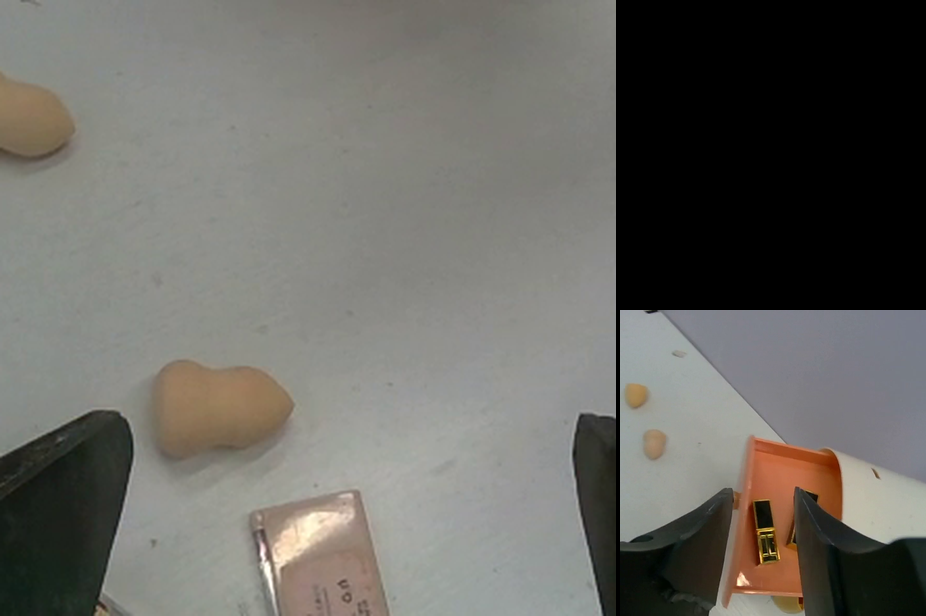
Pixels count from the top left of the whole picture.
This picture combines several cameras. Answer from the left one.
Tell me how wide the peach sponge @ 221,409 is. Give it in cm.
3.3 centimetres
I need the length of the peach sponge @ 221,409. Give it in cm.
5.6 centimetres
